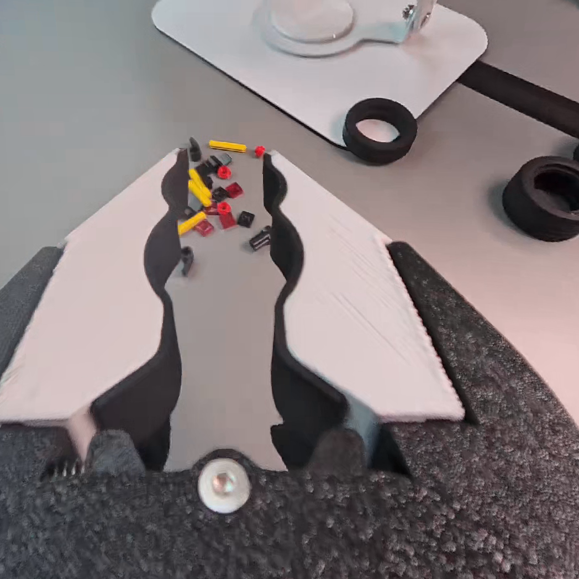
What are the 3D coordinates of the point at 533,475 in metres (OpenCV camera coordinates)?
(0.030, 0.022, 0.067)

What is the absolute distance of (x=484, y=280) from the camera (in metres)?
0.25

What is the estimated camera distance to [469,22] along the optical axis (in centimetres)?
32.4

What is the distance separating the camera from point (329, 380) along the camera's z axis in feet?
0.24

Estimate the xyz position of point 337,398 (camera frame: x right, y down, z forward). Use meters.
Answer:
(0.006, 0.015, 0.072)

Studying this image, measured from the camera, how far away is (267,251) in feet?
0.81

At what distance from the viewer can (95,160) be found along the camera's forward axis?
0.856 ft

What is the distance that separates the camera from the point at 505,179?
27.7 centimetres

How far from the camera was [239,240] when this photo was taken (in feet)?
0.81

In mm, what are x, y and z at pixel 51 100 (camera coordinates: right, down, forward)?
(-170, -135, 277)

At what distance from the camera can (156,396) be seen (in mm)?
74

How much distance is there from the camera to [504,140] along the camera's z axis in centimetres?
28.9
